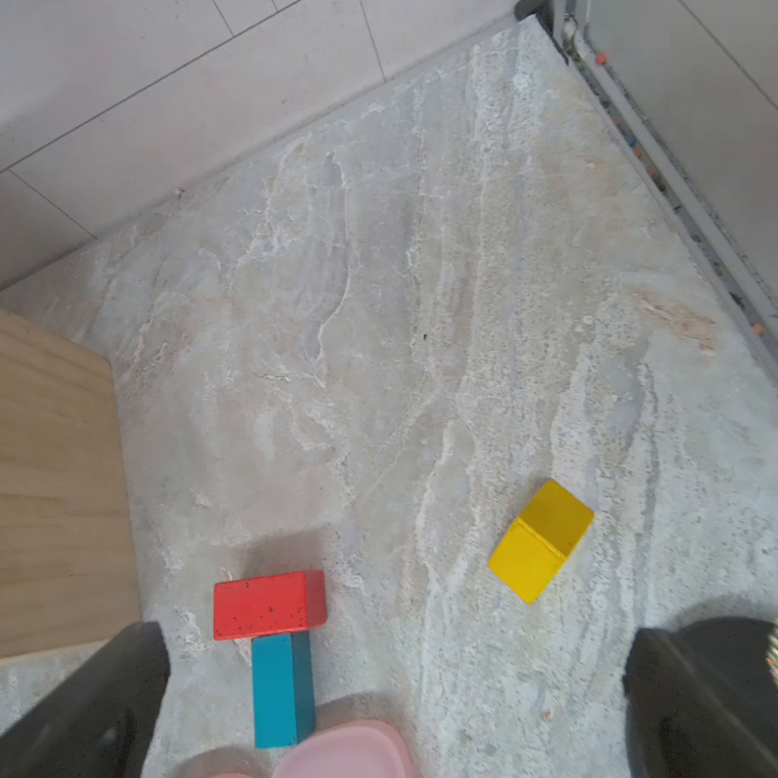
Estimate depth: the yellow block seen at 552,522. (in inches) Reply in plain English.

The estimated depth of the yellow block seen at 552,522 from the camera is 10.1 inches.

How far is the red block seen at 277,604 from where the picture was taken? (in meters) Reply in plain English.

Looking through the camera, the red block seen at 277,604 is about 0.273 meters away.

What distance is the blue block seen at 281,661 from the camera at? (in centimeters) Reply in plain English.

In camera coordinates, the blue block seen at 281,661 has a depth of 26.7 centimeters.

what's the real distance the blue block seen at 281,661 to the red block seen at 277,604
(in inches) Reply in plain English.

The vector from the blue block seen at 281,661 to the red block seen at 277,604 has a length of 1.1 inches.

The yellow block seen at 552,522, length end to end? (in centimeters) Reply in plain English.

Based on the photo, the length of the yellow block seen at 552,522 is estimated at 5.8 centimeters.

